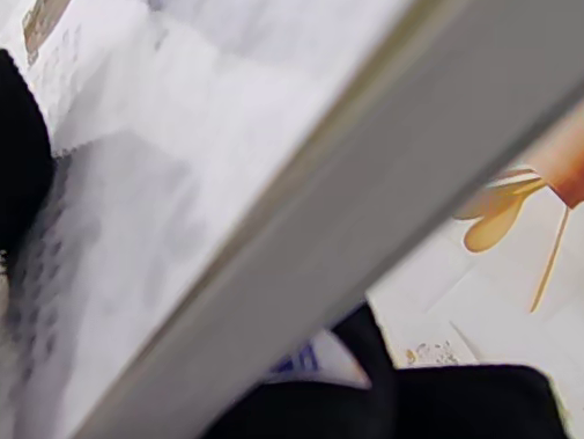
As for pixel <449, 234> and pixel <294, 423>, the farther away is pixel <449, 234>.
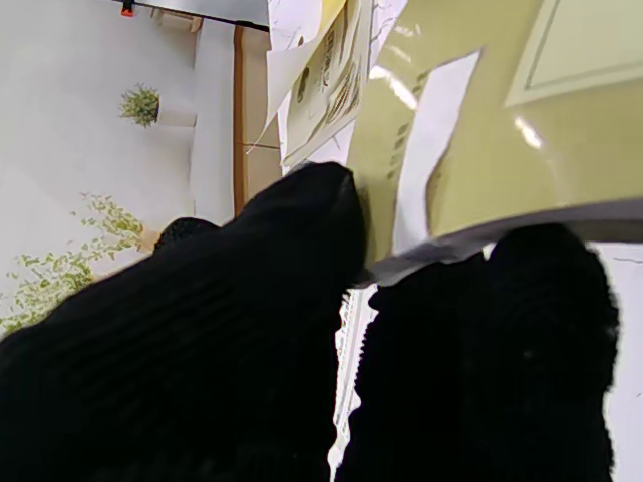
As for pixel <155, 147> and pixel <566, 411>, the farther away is pixel <155, 147>.
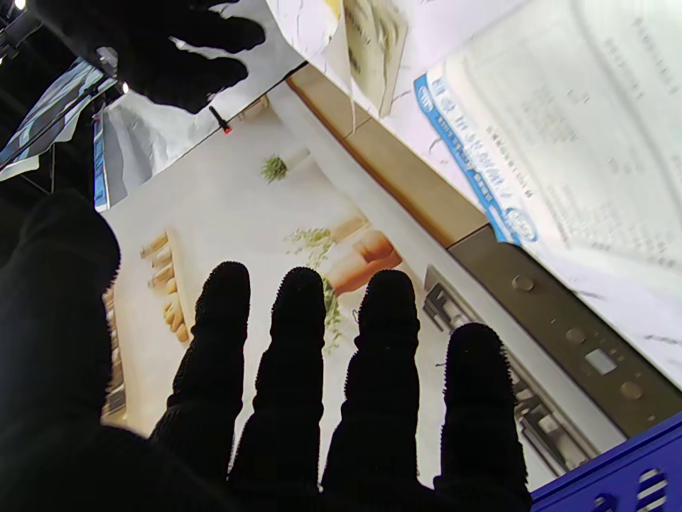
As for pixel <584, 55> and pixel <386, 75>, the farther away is pixel <386, 75>.
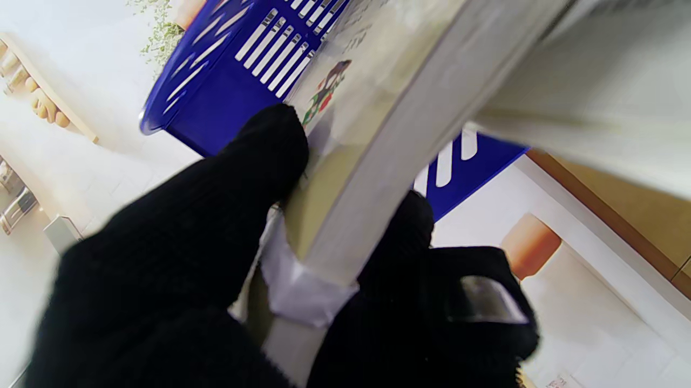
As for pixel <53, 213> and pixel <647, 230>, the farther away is pixel <53, 213>.
